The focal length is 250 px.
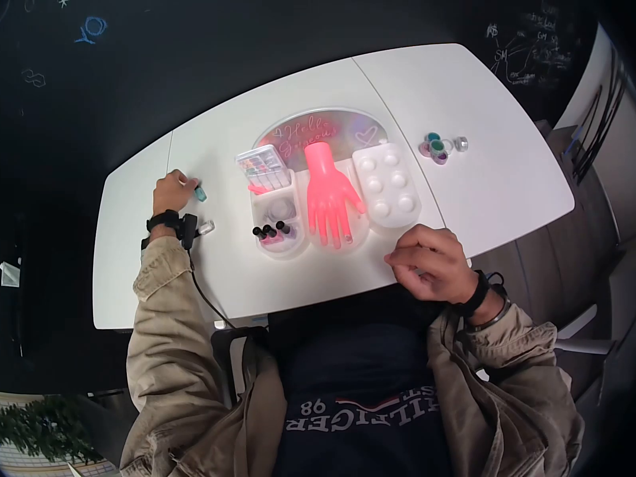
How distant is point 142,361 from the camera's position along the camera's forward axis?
0.239 meters

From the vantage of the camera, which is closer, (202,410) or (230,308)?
(202,410)

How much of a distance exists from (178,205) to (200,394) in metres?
0.347

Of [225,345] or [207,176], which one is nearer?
[225,345]

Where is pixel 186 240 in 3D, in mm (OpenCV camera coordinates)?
(-254, 5, 425)

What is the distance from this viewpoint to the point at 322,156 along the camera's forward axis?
38.2cm

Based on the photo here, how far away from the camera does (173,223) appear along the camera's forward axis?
15.37 inches

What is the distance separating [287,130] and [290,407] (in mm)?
382

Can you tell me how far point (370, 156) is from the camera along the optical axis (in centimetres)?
41.2

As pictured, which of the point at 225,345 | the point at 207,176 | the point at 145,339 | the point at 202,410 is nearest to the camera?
the point at 202,410

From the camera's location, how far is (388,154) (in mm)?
402

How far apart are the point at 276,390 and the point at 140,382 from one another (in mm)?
197

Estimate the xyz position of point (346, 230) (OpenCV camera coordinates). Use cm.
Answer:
(4.3, -1.1, 36.7)

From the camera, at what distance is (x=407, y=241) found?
27.4 centimetres

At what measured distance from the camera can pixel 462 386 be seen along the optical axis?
0.617ft

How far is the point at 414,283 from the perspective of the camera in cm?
28.5

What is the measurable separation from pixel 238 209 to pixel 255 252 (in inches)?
4.11

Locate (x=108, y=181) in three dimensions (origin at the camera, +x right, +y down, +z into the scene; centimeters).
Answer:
(-79.5, -22.0, 66.1)

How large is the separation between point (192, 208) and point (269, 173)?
9.02 inches

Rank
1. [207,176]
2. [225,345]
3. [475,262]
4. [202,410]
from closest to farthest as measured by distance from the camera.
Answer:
[202,410], [225,345], [207,176], [475,262]

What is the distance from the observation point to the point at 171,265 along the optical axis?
34.0 cm

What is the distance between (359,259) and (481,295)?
211 mm

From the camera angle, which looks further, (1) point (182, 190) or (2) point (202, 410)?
(1) point (182, 190)
